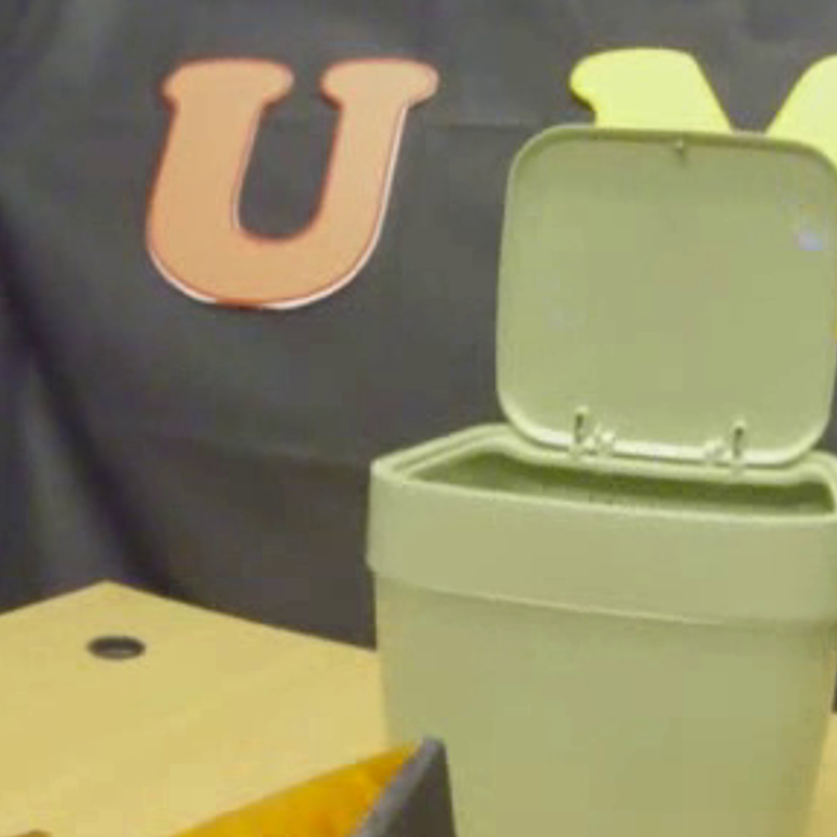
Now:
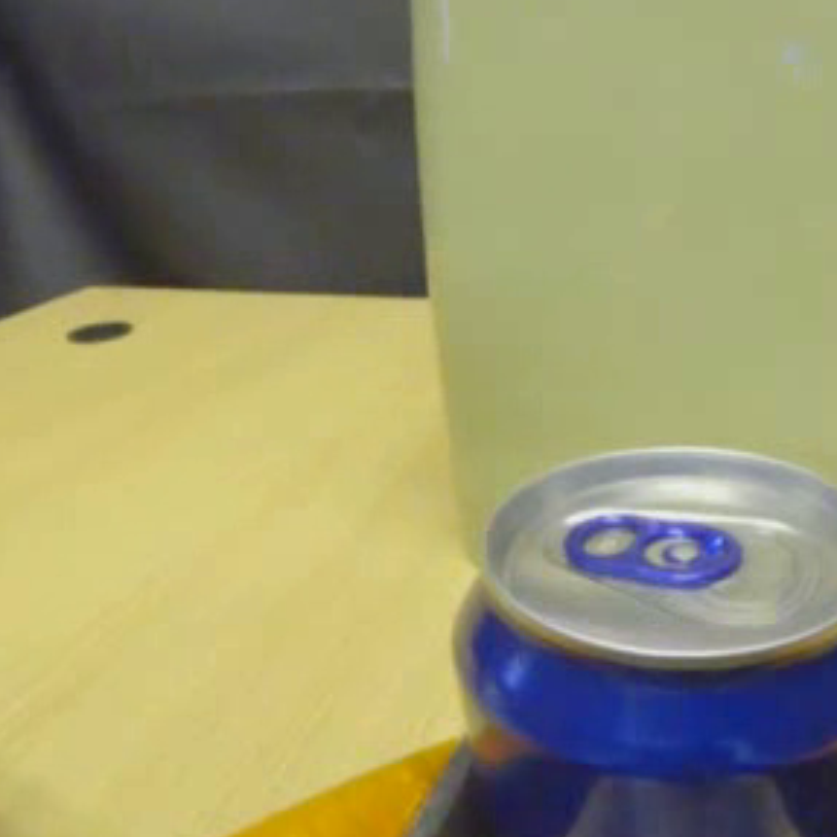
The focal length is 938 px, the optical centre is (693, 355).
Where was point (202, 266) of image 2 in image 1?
[206, 585]
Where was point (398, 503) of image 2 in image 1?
out of view
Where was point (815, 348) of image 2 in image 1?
out of view
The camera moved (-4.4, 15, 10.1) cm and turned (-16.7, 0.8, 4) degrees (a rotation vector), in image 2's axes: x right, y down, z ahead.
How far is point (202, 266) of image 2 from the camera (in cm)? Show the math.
Same point in image 1: (206, 585)
Lens distortion: too large to triangulate
Estimated depth ≈ 81.8 cm
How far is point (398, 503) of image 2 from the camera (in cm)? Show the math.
Same point in image 1: out of view, so can't triangulate
Estimated depth ≈ 39.7 cm
